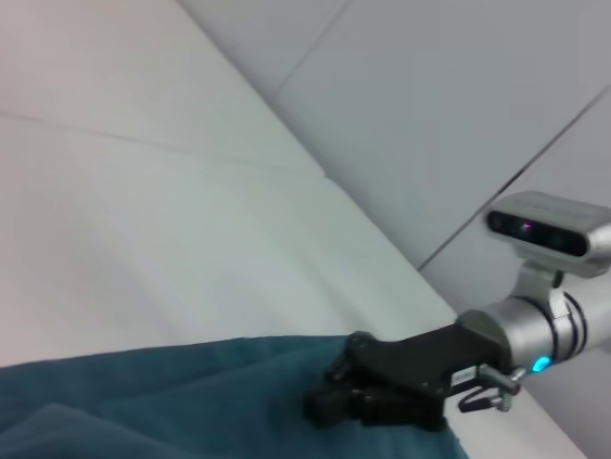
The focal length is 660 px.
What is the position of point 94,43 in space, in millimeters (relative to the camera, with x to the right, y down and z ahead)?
(-246, -217, 778)

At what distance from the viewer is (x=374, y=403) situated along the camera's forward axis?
450 mm

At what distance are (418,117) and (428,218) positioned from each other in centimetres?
15.6

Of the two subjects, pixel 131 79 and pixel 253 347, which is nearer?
pixel 253 347

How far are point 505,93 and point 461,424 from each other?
0.50 metres

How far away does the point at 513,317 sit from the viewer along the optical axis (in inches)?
20.69

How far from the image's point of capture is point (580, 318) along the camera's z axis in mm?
548

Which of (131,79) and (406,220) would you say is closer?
(131,79)

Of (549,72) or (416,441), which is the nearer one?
(416,441)

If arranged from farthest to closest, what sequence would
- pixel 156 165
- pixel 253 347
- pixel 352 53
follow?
pixel 352 53 → pixel 156 165 → pixel 253 347

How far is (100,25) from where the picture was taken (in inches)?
33.02

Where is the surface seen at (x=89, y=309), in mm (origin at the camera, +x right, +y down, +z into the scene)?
(-137, 51, 417)

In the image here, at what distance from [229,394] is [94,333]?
9.5cm

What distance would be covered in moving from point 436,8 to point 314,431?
745 mm

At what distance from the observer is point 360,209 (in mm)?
1025

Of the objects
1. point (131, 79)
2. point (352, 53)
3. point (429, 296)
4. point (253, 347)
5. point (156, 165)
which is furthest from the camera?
point (352, 53)

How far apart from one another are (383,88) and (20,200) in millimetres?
703

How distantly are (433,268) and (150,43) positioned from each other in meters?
0.53

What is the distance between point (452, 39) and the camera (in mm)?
998

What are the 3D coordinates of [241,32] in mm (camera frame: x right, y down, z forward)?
(-112, -346, 1169)

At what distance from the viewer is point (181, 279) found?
52.0 centimetres

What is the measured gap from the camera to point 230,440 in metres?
0.40

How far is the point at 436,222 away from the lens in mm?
1007
